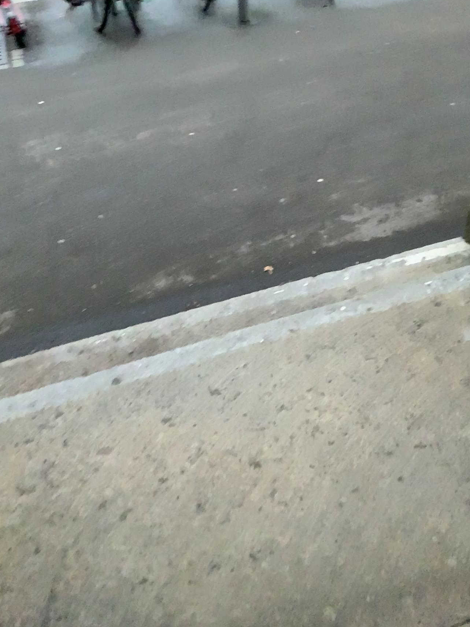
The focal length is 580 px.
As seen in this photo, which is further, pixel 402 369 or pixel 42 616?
pixel 402 369

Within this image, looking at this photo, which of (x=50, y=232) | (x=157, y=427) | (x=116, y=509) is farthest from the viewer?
(x=50, y=232)

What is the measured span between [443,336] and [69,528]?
1154 millimetres

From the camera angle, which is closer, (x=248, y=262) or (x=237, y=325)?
(x=237, y=325)

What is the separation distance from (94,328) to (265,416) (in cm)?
87

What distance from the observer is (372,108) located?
3.58 metres

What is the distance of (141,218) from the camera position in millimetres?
2765

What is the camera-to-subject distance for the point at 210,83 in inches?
162

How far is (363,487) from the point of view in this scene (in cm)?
139

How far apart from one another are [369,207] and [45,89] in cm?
280

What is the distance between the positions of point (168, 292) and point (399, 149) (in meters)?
1.63

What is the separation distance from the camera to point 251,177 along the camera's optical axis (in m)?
3.00

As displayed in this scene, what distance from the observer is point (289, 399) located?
1.61m

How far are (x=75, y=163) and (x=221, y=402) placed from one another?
2.16 metres

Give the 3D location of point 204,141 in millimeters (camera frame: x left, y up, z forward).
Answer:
(178, 1006, 3369)

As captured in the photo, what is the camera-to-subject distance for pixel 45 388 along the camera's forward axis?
68.9 inches

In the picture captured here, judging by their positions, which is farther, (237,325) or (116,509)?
(237,325)

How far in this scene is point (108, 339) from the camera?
2084 mm

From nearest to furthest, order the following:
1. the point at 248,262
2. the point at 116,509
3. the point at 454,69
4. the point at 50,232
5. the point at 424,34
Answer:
the point at 116,509 → the point at 248,262 → the point at 50,232 → the point at 454,69 → the point at 424,34

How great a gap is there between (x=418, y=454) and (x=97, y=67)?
4201 millimetres

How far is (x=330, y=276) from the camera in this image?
89.4 inches

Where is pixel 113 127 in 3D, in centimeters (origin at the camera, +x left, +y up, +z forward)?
(76, 117, 362)

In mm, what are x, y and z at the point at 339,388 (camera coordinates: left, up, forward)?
(-290, -209, 1622)
